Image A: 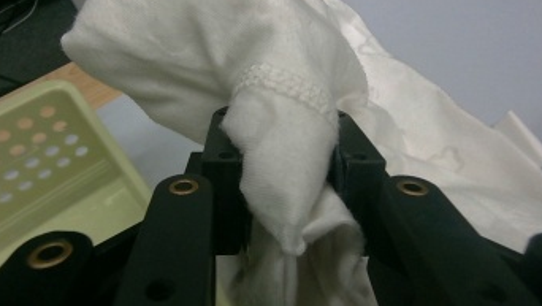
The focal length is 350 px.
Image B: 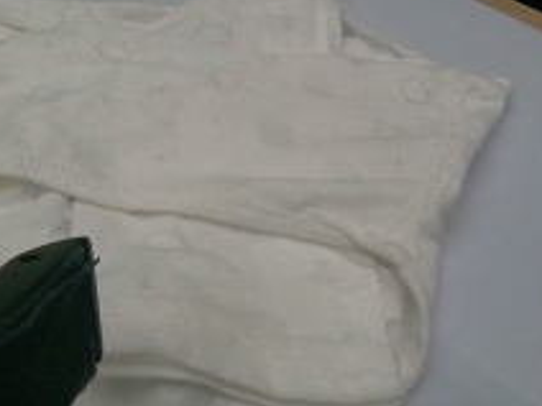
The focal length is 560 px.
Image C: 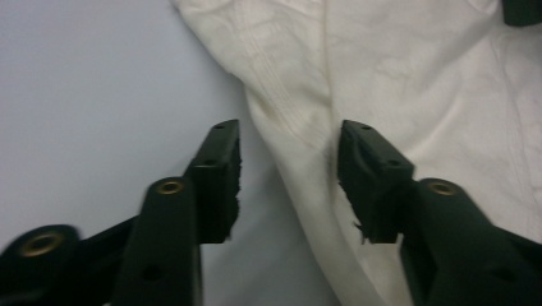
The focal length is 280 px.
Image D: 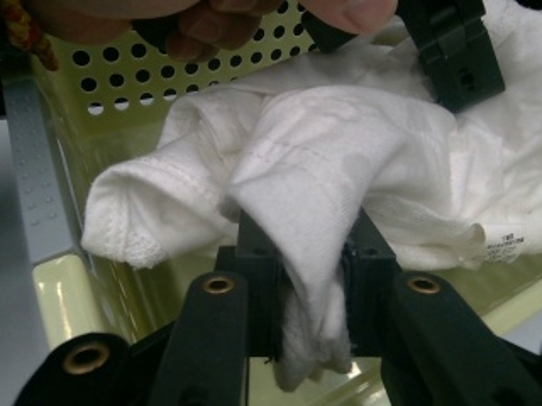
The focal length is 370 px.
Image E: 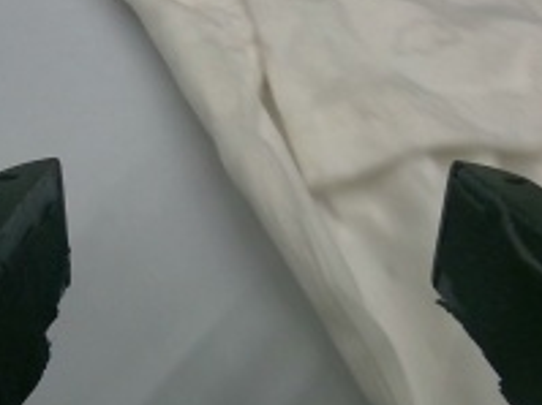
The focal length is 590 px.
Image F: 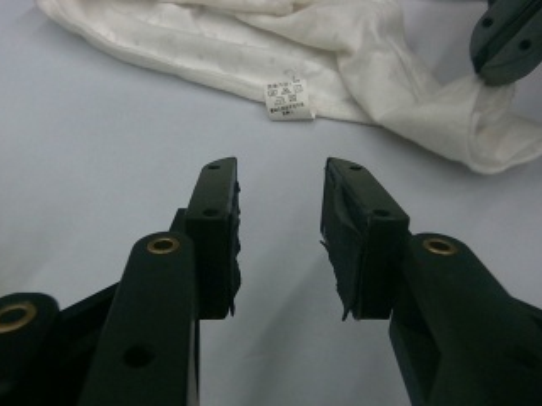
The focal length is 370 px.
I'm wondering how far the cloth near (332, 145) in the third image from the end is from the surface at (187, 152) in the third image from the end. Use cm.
around 4.5 centimetres
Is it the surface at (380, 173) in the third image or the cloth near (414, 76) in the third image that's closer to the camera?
the surface at (380, 173) in the third image
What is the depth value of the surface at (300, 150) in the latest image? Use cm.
around 16.6 centimetres
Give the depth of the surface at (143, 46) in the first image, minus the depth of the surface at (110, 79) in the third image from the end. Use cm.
-10.8 centimetres
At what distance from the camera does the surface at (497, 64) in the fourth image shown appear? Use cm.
around 13.1 centimetres
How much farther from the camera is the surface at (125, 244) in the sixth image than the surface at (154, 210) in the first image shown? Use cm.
8.3 centimetres
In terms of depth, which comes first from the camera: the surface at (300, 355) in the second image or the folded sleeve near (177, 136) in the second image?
the surface at (300, 355) in the second image
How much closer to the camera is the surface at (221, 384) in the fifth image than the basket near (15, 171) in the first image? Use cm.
10.0 centimetres
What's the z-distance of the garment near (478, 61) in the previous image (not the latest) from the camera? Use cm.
around 18.9 centimetres
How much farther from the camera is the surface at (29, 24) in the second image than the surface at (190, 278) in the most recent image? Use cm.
17.0 centimetres
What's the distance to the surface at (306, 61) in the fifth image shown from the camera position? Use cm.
around 17.8 centimetres
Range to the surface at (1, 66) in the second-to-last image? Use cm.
around 17.8 centimetres
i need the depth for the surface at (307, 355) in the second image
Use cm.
around 15.1 centimetres
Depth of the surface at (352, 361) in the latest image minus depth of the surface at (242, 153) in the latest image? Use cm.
around -4.9 centimetres
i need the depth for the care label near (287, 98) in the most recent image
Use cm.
around 17.8 centimetres
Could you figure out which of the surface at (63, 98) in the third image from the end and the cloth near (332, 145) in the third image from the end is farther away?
the surface at (63, 98) in the third image from the end
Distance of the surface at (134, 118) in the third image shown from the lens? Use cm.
around 13.7 centimetres
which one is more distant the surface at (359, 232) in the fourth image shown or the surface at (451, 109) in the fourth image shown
the surface at (451, 109) in the fourth image shown
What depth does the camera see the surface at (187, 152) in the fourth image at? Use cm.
around 11.2 centimetres
